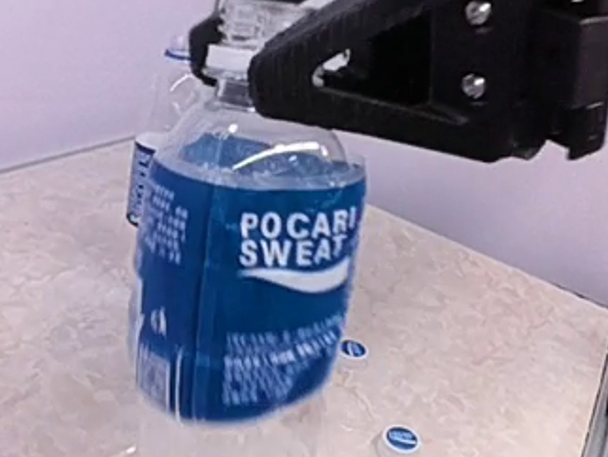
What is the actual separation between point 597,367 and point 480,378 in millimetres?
163

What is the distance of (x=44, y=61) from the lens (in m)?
0.794

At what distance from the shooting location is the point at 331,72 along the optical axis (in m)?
0.180

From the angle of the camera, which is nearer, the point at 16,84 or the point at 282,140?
the point at 282,140

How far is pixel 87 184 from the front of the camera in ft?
2.575

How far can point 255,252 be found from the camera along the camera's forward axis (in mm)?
178

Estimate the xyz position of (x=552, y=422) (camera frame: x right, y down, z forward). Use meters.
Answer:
(0.222, 0.176, 0.556)

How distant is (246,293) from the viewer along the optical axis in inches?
7.13

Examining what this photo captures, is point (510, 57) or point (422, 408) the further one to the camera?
point (422, 408)

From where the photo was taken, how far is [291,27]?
177 mm

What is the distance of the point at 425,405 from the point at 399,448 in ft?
0.224

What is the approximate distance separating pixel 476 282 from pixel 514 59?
0.636 m

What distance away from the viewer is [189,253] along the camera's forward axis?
177 mm

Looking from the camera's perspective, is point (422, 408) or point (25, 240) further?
point (25, 240)

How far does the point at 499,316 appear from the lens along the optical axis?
2.353ft

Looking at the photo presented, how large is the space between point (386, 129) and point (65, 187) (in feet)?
2.147

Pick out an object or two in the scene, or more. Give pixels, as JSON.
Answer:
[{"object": "caps", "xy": [352, 350]}]

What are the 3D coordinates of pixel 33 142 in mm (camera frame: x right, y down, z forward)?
(-360, -113, 833)
